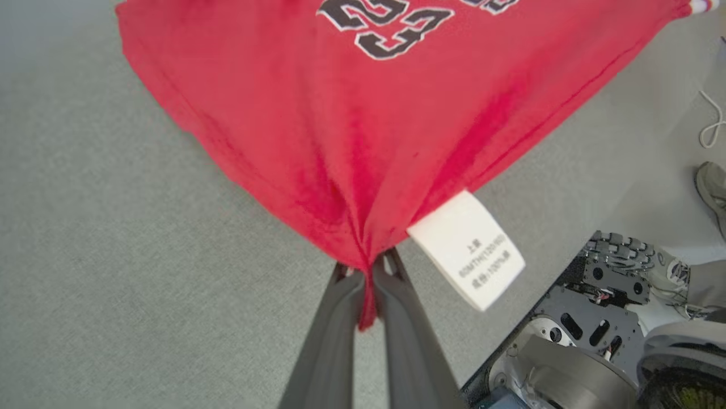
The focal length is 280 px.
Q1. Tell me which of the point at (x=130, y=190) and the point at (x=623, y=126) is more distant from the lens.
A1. the point at (x=623, y=126)

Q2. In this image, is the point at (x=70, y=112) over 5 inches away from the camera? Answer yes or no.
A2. yes

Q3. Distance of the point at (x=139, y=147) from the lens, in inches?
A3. 8.5 inches

